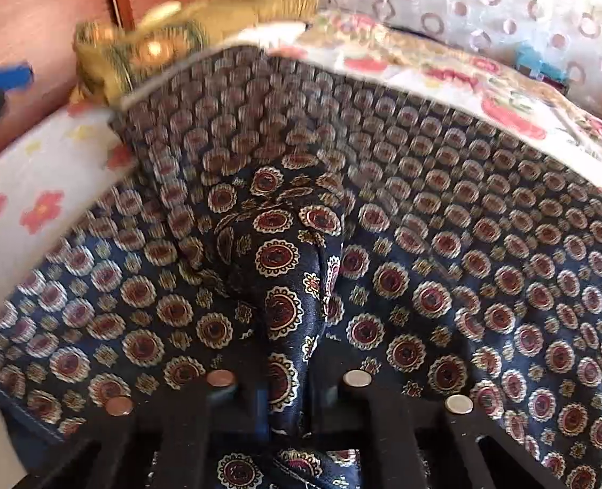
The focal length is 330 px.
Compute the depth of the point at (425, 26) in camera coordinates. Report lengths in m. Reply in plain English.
The distance from the camera to the point at (425, 26) is 1.551 metres.
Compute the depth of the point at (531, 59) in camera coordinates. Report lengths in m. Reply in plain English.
The distance from the camera to the point at (531, 59) is 1.254 metres.
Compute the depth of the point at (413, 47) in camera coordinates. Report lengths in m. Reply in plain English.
The distance from the camera to the point at (413, 47) is 1.065 metres.
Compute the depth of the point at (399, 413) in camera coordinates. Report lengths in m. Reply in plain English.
The distance from the camera to the point at (399, 413) is 0.068 metres.
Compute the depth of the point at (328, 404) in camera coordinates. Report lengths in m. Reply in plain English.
The distance from the camera to the point at (328, 404) is 0.077 metres.
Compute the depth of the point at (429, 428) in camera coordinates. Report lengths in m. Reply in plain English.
The distance from the camera to the point at (429, 428) is 0.068 metres.
